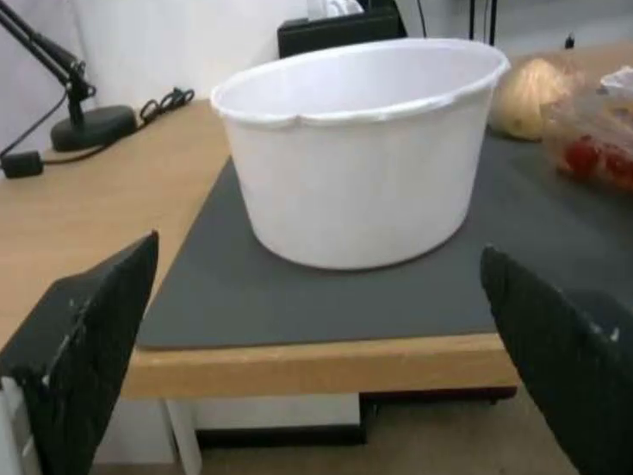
- distance camera the spot at (274,227)
A rough figure will do.
- 308 millimeters
- Has the spot at (125,29) got more than 530 millimeters of space between it and the camera? Reply YES or NO.
- YES
- With the spot at (593,446) as zero, what's the depth of the spot at (361,153)? A rough figure will do.
- 166 millimeters
- Which object, the spot at (287,448) or the spot at (560,273), has more distance to the camera?
- the spot at (287,448)
- How long would a straight line from the spot at (560,273) to the spot at (125,29) be? A rough figure will do.
- 826 millimeters
- camera to the spot at (186,430) distance pls
A rough figure will do.
- 1063 millimeters
- Find the real distance, not the image one, between the spot at (593,446) and the spot at (361,153). A rough figure will do.
- 183 millimeters
